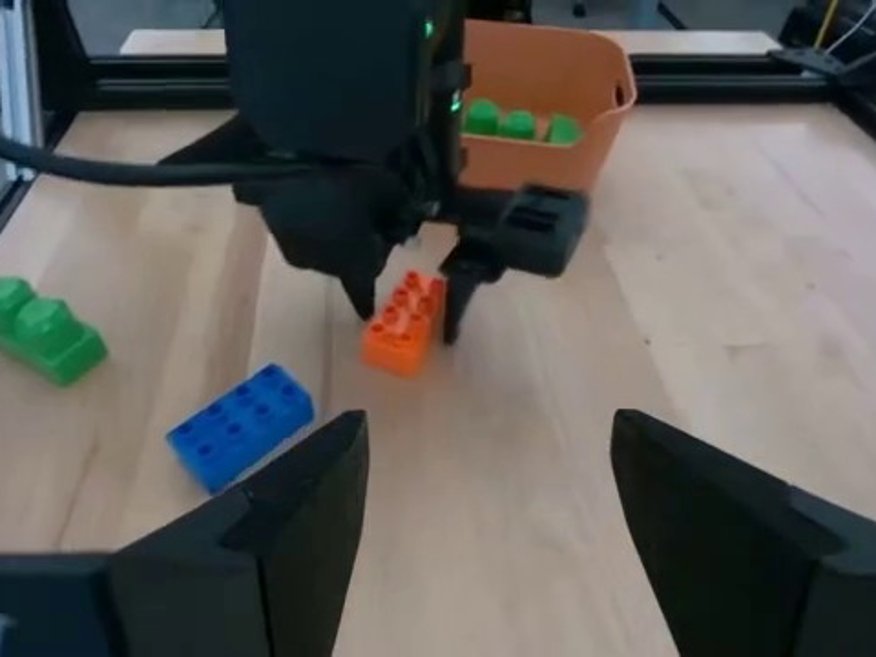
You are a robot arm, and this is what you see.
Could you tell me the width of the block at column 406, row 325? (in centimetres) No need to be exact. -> 4 cm
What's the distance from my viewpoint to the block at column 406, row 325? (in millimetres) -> 325 mm
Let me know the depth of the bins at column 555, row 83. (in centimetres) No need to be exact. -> 51 cm
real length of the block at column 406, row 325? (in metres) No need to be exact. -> 0.06 m
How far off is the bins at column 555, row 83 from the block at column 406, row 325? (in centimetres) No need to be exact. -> 31 cm
